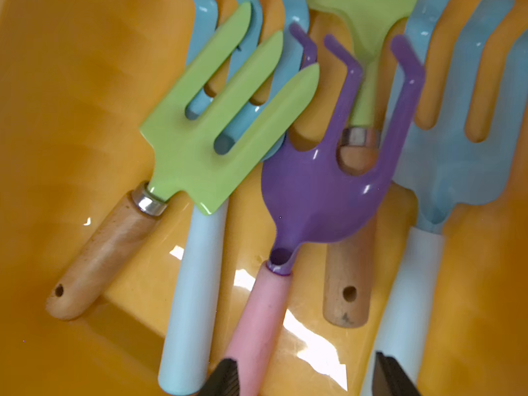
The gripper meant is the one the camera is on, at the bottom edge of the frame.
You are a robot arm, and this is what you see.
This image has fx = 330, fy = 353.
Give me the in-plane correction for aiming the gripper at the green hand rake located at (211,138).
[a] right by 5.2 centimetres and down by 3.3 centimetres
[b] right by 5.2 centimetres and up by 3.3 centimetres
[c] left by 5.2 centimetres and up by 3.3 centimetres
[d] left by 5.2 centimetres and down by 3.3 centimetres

[c]

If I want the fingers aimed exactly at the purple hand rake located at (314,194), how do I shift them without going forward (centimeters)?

right by 0.0 centimetres and up by 1.5 centimetres

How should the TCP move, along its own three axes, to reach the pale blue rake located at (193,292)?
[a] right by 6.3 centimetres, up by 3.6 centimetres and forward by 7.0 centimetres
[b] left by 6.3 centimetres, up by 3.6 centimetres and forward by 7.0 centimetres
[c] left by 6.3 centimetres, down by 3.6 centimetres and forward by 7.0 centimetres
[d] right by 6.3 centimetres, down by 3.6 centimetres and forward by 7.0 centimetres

[c]

